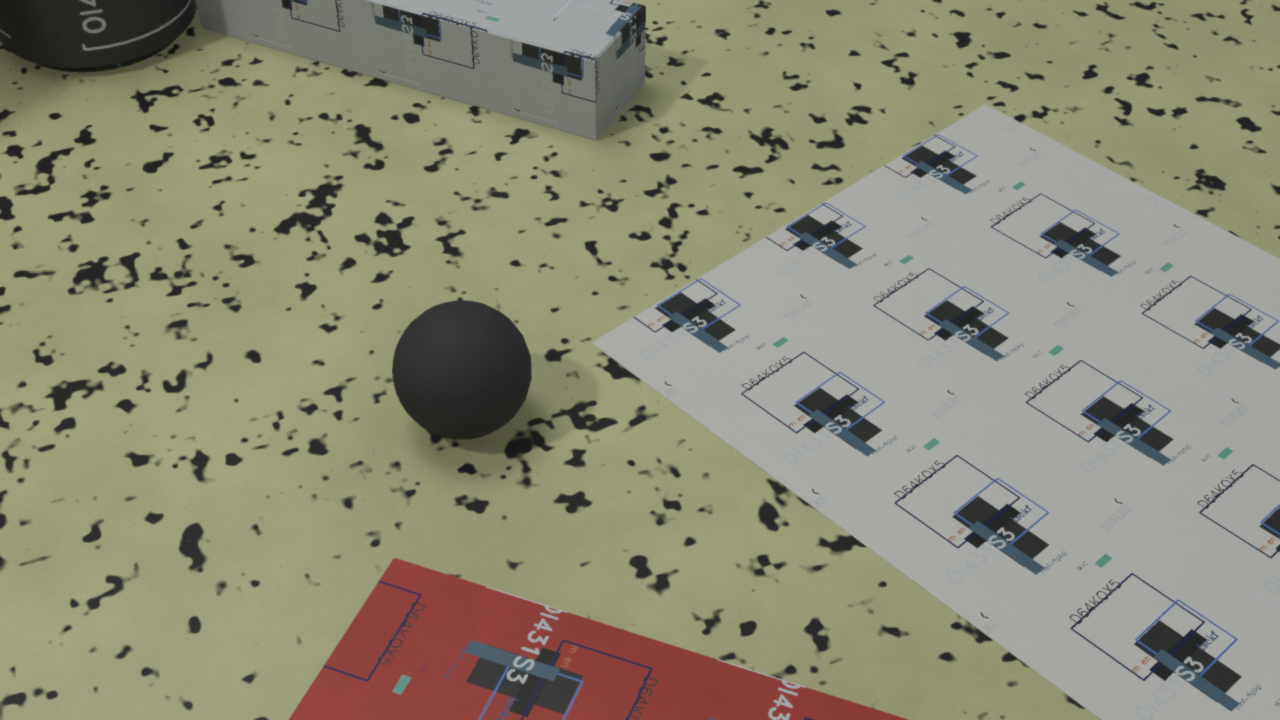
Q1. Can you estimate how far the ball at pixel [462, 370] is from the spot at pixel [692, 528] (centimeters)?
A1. My estimate is 8.3 centimetres.

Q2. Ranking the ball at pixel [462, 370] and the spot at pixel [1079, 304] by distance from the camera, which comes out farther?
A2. My answer is the spot at pixel [1079, 304].

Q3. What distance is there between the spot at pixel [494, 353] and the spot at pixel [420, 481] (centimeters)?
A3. About 4.7 centimetres apart.

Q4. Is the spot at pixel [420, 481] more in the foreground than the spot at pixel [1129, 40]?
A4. yes

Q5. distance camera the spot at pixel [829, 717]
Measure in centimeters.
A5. Approximately 42.0 centimetres.

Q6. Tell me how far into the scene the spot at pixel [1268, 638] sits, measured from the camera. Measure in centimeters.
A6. 46.5 centimetres, roughly.

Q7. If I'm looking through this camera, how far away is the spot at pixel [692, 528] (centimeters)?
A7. Close to 49.3 centimetres.

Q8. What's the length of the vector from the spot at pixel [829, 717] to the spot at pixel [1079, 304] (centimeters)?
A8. About 21.2 centimetres, straight-line.

